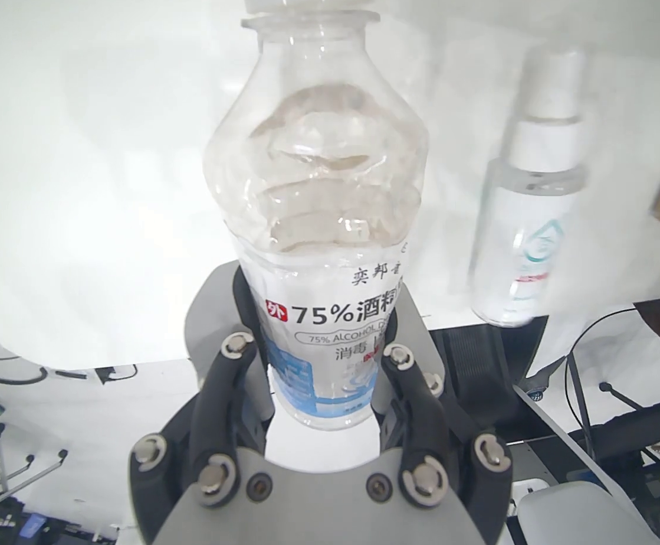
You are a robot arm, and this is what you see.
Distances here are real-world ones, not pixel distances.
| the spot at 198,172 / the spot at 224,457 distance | 5 inches |
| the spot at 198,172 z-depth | 6 inches |
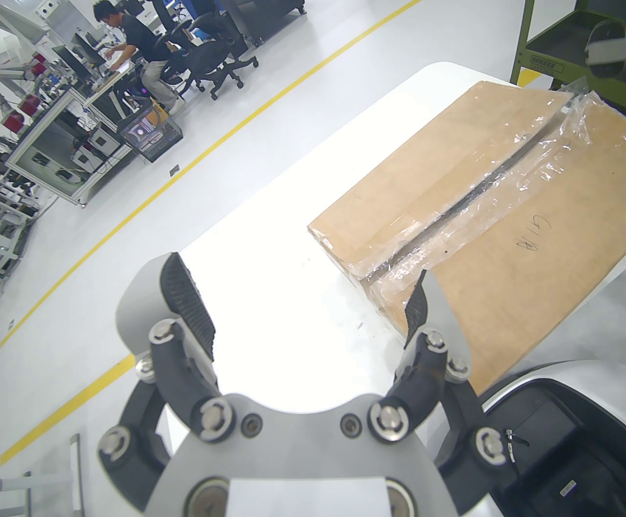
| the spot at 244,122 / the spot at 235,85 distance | 32 inches |
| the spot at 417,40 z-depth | 64 inches |
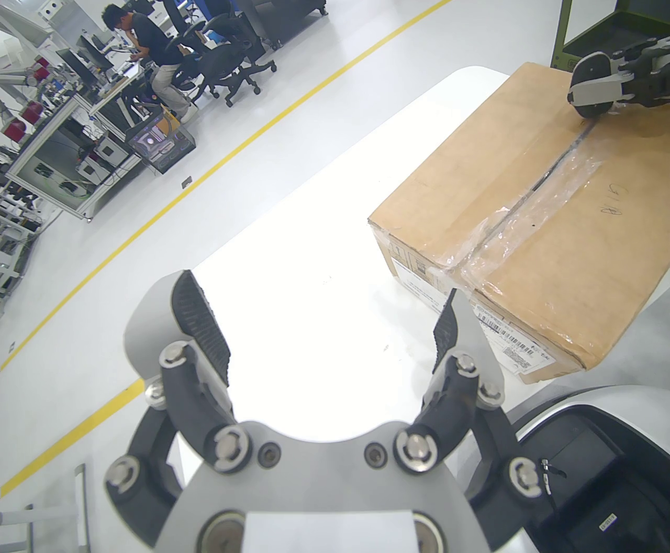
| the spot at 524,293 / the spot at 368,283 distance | 10 inches |
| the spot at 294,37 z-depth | 104 inches |
